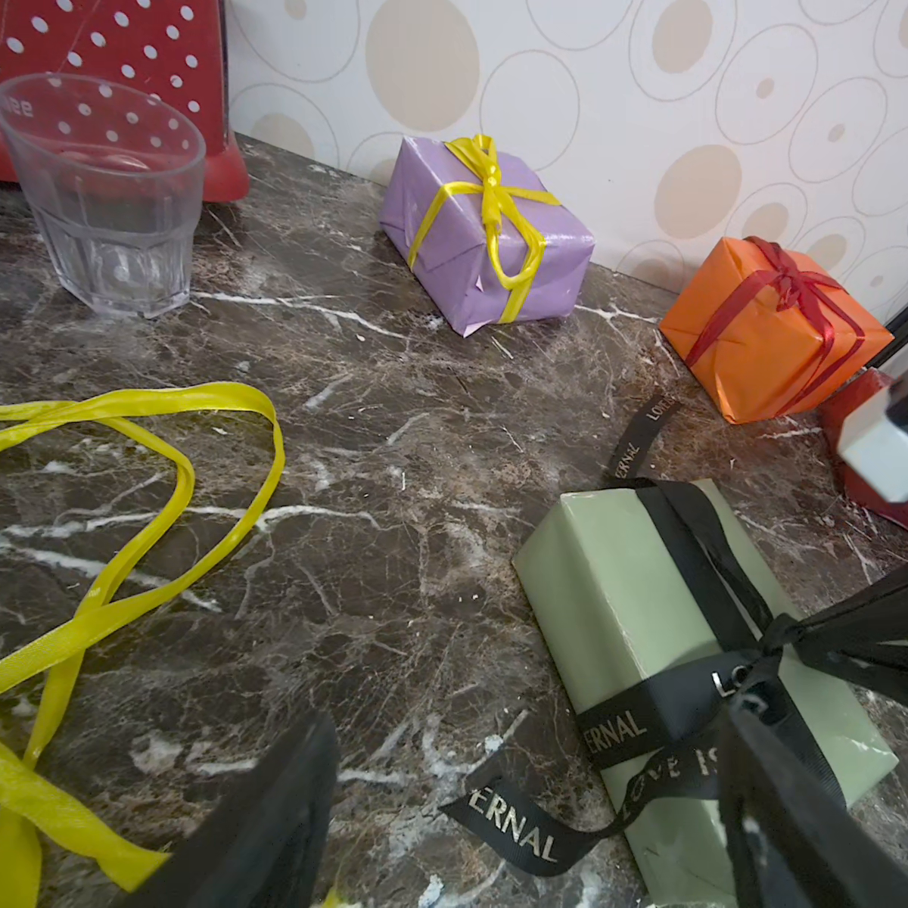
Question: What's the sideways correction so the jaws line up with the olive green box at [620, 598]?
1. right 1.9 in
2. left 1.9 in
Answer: 1

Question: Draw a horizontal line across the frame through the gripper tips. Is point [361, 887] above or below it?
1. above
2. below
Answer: 2

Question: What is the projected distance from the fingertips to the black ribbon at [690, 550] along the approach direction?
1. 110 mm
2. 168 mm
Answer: 2

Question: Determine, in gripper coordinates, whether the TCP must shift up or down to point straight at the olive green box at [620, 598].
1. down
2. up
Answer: 1

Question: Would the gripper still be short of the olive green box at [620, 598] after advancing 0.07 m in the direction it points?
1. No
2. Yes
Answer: 2

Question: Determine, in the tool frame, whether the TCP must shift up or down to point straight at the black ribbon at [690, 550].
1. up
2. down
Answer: 2

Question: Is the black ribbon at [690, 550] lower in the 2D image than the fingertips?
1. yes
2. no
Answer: 2

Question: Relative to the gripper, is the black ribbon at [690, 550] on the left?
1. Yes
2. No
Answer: 2

